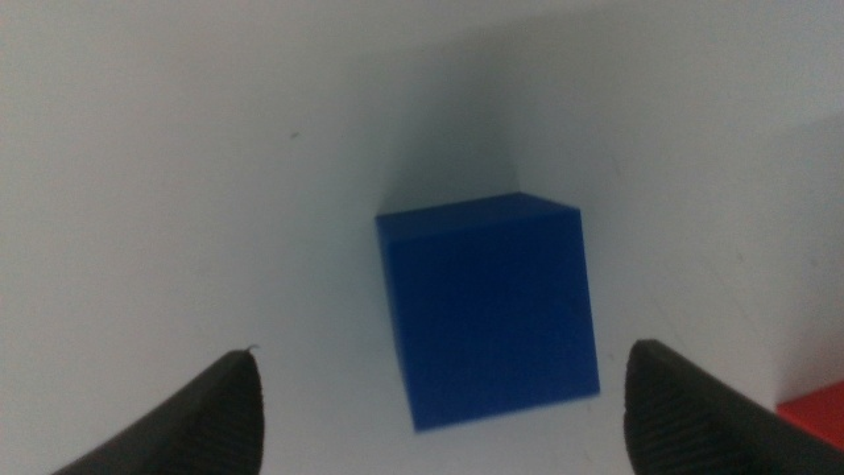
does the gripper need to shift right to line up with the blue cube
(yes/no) yes
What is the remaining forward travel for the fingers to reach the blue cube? about 3.1 centimeters
